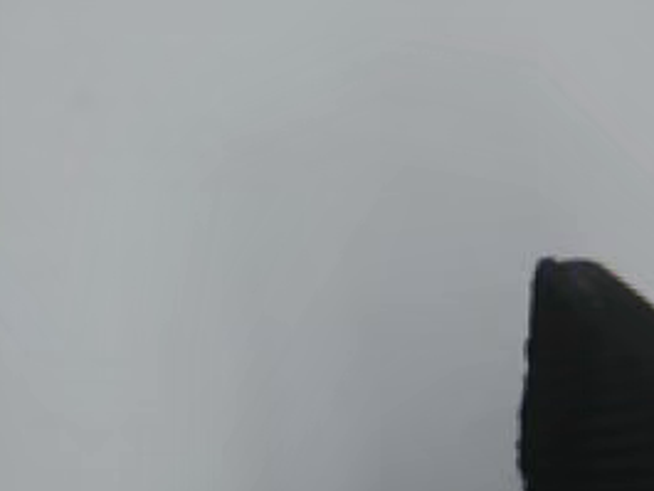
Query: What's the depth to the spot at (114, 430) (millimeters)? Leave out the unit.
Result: 375
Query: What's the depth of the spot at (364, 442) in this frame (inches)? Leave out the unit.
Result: 14.6
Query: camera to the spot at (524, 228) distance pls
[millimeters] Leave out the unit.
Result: 406
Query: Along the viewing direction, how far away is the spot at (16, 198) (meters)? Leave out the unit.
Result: 0.416
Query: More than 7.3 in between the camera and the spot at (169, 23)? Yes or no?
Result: yes
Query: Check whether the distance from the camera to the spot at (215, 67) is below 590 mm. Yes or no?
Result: yes
